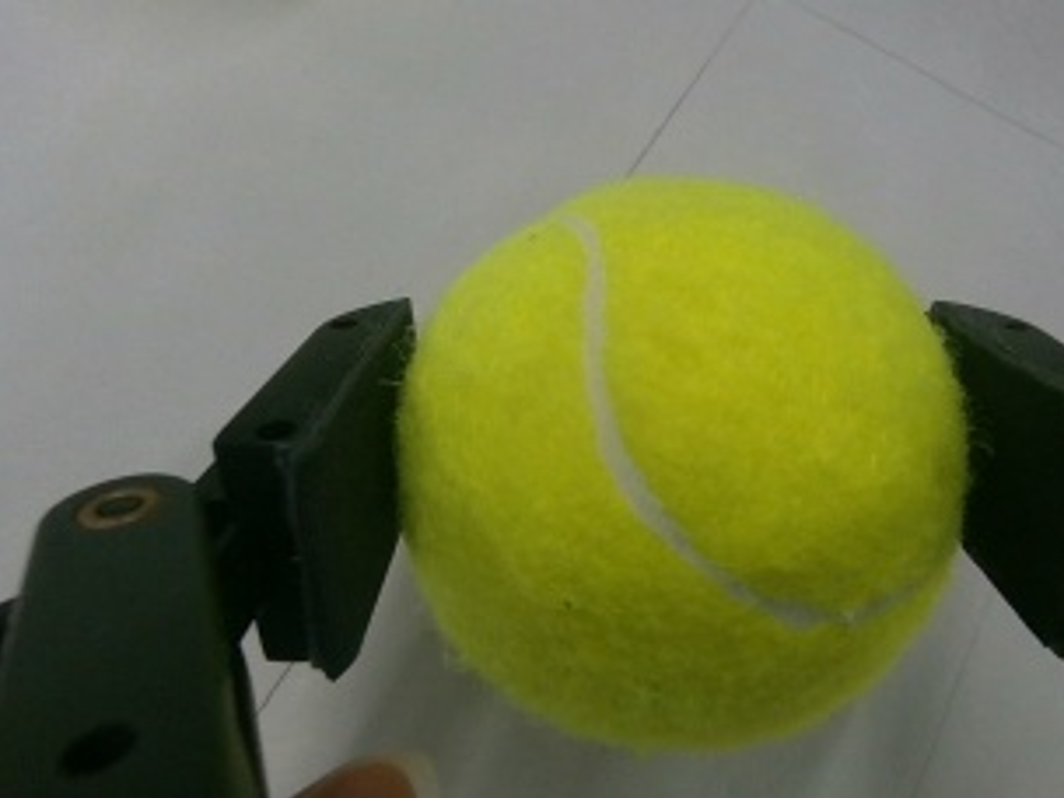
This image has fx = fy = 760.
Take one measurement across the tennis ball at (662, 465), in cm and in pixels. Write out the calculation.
True span ≈ 6.4 cm
Edges: (400, 465), (964, 465)
Span in the image = 964 - 400 = 564 px
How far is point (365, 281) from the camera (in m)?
0.132
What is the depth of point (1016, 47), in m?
0.168
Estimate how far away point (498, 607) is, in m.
0.079
